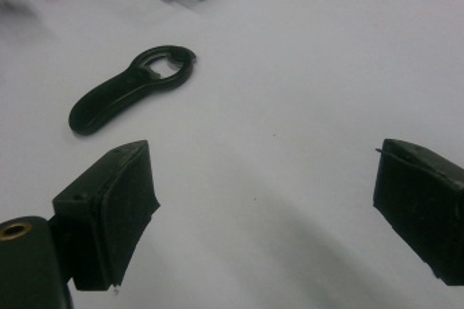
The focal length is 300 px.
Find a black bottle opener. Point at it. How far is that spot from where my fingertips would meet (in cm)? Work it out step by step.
Where the fingertips would meet: at (266, 180), depth ~ 11.2 cm
Black bottle opener: at (138, 82), depth ~ 20.4 cm
Forward = object depth - fingertip depth = 20.4 - 11.2 = 9.2 cm
Right of the fingertips ~ -8.1 cm
Down from the fingertips ~ -6.2 cm
Distance = sqrt(forward**2 + right**2 + down**2) = sqrt(9.2**2 + (-8.1)**2 + (-6.2)**2) = 13.7 cm
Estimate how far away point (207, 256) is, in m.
0.140
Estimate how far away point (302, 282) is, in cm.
12.9
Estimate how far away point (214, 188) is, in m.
0.161
